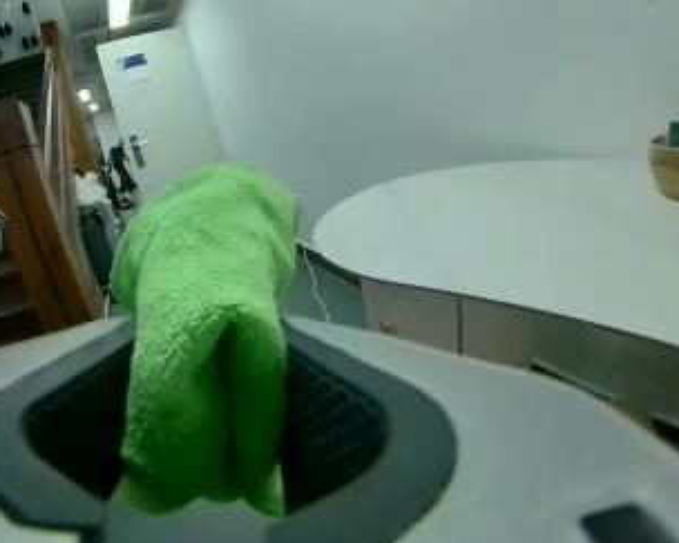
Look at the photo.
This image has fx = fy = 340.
Estimate the camera's range to the spot at <432, 215>. Tell me briefly. Depth: 0.763 m.
Find the real distance, not the image one, between the spot at <68, 112> and the spot at <499, 206>. Tell me briefly. About 3.004 m apart.
What's the camera's distance to the spot at <249, 117>? Tell me briefly. Around 2.187 m.
how far away is the spot at <398, 59> from the camera in this shot
Tell me briefly. Roughly 1.041 m from the viewpoint.
How far from the camera would you say the spot at <68, 112> is? Answer in a sentence. The spot at <68, 112> sits about 1.926 m away.
What's the camera depth reading for the spot at <458, 32>? Tell me briefly. Close to 0.839 m.
is the spot at <103, 343> closer than 0.17 m to the camera
(yes/no) yes
